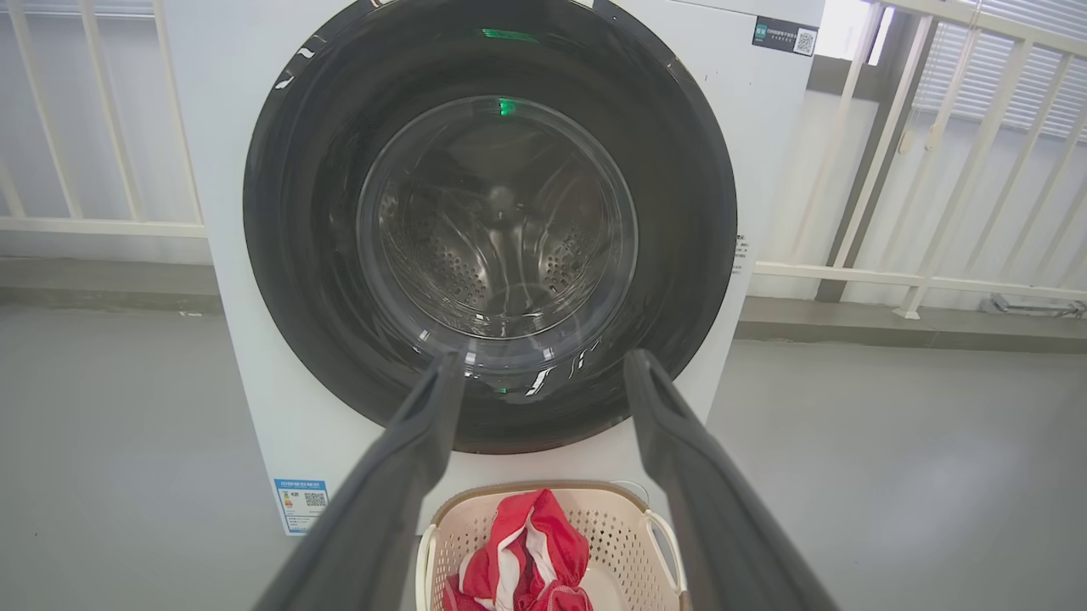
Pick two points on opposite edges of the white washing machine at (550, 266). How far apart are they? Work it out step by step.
Real size ~ 57.1 cm
Edges: (216, 266), (750, 266)
Apparent size = 750 - 216 = 534 px
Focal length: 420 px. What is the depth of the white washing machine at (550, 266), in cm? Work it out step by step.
Distance from the camera = focal length * real size / apparent size = 420 * 57.1 / 534 = 44.9 cm
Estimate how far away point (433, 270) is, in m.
0.485
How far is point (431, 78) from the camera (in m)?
0.356
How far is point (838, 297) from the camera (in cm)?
162.2
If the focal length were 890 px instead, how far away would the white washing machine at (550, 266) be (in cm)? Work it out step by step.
Distance from the camera = focal length * real size / apparent size = 890 * 57.1 / 534 = 95.2 cm
